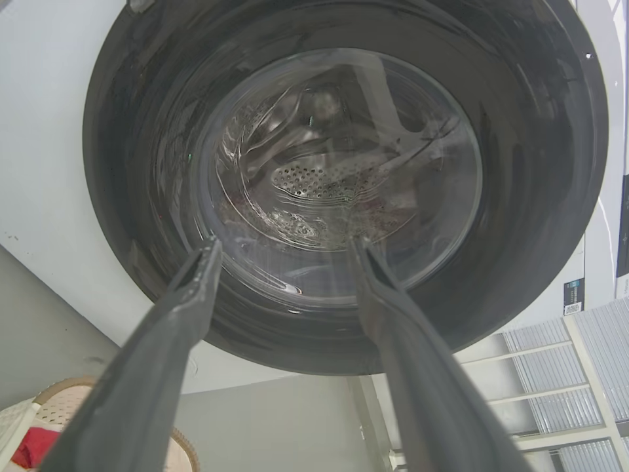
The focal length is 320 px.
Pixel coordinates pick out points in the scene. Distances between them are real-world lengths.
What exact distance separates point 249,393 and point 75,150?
2.416ft

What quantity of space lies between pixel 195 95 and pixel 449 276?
0.341m

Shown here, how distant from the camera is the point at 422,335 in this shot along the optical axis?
0.072 metres

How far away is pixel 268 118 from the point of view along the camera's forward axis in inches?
13.88

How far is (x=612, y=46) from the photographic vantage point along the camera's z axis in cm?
28.6

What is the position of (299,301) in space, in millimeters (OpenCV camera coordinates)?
(-20, 90, 447)

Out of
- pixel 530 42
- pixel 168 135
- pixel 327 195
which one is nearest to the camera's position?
pixel 530 42

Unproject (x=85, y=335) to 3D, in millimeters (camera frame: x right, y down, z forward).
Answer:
(-392, 172, 525)

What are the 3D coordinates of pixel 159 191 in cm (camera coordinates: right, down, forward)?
(-17.1, -4.9, 34.4)

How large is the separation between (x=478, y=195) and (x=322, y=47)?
211 millimetres

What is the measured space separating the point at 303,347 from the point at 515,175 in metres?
0.323

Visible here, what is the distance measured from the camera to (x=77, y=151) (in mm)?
352

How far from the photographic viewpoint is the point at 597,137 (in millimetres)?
274

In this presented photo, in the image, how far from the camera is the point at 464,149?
31.7 centimetres

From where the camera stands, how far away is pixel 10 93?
0.319m

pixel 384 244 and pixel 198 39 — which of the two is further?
pixel 384 244

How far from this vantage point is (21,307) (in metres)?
0.450

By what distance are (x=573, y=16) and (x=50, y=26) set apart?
0.447 metres

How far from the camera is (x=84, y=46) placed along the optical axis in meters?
0.289

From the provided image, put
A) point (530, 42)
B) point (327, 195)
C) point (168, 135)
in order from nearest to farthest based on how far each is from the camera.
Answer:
point (530, 42), point (168, 135), point (327, 195)

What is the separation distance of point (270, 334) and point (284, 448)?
25.70 inches

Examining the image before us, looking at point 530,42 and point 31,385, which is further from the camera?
point 31,385
